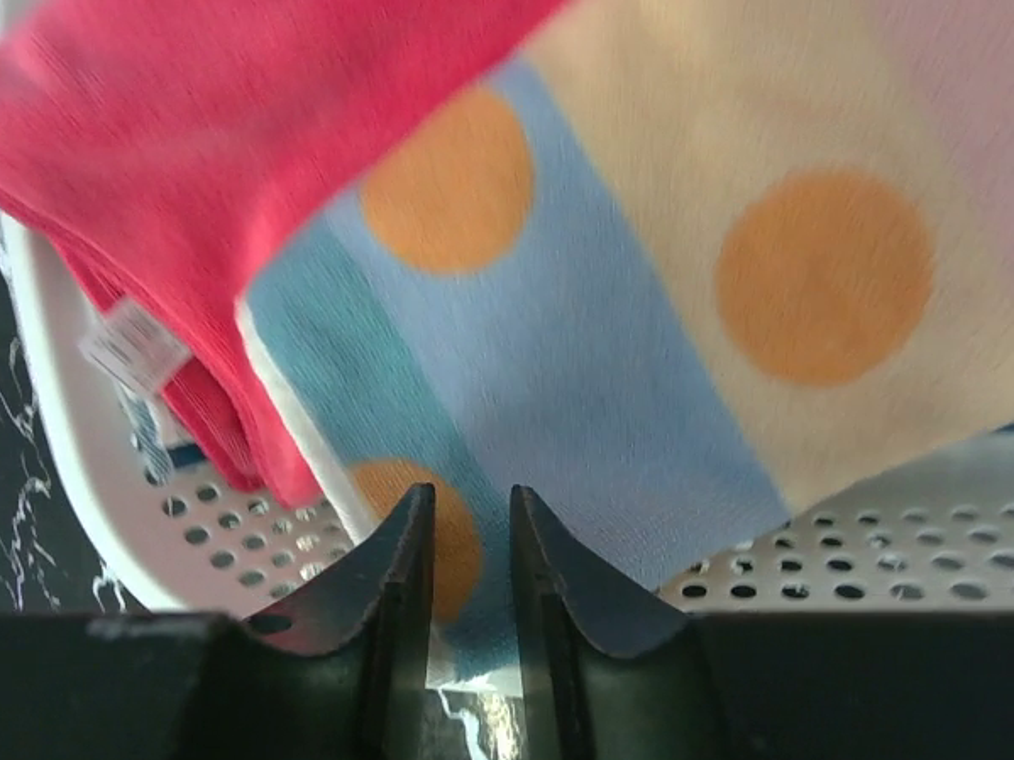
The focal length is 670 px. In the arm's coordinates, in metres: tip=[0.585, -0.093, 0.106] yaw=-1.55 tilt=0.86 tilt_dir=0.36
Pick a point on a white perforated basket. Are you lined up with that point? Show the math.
White perforated basket: pixel (921, 537)
Going straight down, the gripper lands at: (489, 490)
Gap right in the image ≈ 0.100 m
Gap up in the image ≈ -0.013 m
Image right, in the arm's axes = (cos(yaw), sin(yaw)) = (cos(-1.55), sin(-1.55)) = (0.021, -1.000)
Image up, in the arm's axes = (-sin(yaw), cos(yaw)) = (1.000, 0.021)
Move = gap right × image right + gap up × image up = 0.100 × (0.021, -1.000) + (-0.013) × (1.000, 0.021) = (-0.011, -0.100) m
New position = tip + move = (0.585, -0.093) + (-0.011, -0.100) = (0.574, -0.193) m
Distance to move = √((-0.011)² + (-0.100)²) = 0.101 m
Lined up (within 0.02 m)? 0.101 ≥ 0.02, so no
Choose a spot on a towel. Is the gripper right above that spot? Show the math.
Towel: pixel (677, 280)
Going straight down, the gripper lands at: (489, 490)
Gap right in the image ≈ 0.042 m
Gap up in the image ≈ 0.050 m
Image right, in the arm's axes = (cos(yaw), sin(yaw)) = (cos(-1.55), sin(-1.55)) = (0.021, -1.000)
Image up, in the arm's axes = (-sin(yaw), cos(yaw)) = (1.000, 0.021)
Move = gap right × image right + gap up × image up = 0.042 × (0.021, -1.000) + 0.050 × (1.000, 0.021) = (0.051, -0.041) m
New position = tip + move = (0.585, -0.093) + (0.051, -0.041) = (0.636, -0.134) m
Distance to move = √(0.051² + (-0.041)²) = 0.065 m
Lined up (within 0.02 m)? 0.065 ≥ 0.02, so no
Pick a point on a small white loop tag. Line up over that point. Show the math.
Small white loop tag: pixel (127, 346)
Going straight down, the gripper lands at: (489, 490)
Gap right in the image ≈ -0.114 m
Gap up in the image ≈ 0.037 m
Image right, in the arm's axes = (cos(yaw), sin(yaw)) = (cos(-1.55), sin(-1.55)) = (0.021, -1.000)
Image up, in the arm's axes = (-sin(yaw), cos(yaw)) = (1.000, 0.021)
Move = gap right × image right + gap up × image up = -0.114 × (0.021, -1.000) + 0.037 × (1.000, 0.021) = (0.035, 0.115) m
New position = tip + move = (0.585, -0.093) + (0.035, 0.115) = (0.620, 0.022) m
Distance to move = √(0.035² + 0.115²) = 0.120 m
Lined up to begin with (within 0.02 m)? 0.120 ≥ 0.02, so no
